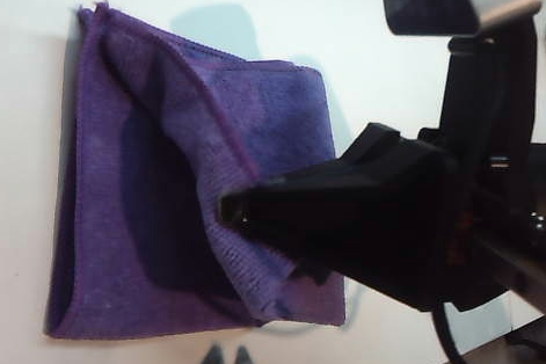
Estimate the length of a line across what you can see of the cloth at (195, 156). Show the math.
Real size ≈ 14.6 cm
Endpoints: (195, 43), (195, 330)
Size in pixels = 330 − 43 = 287 px
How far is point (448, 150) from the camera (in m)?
0.196
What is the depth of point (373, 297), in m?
0.387
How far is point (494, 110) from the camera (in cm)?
19.7
